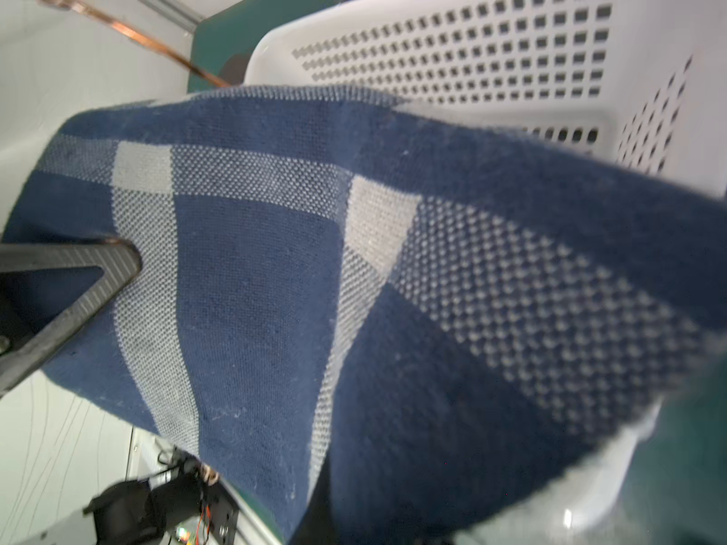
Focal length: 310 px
[request] Depth order question: does the surface at [256, 295] come after the surface at [32, 452] going away from the camera?
[reply] no
[request] how about the scarf at [296, 283], is it farther than 7.2 centimeters from the camera
[reply] yes
[request] how far between the surface at [304, 280] and the basket wall at [485, 56]
Reply in plain English.
[reply] 20.8 centimeters
[request] Is the surface at [372, 36] less than 10 centimeters from the camera?
[reply] no
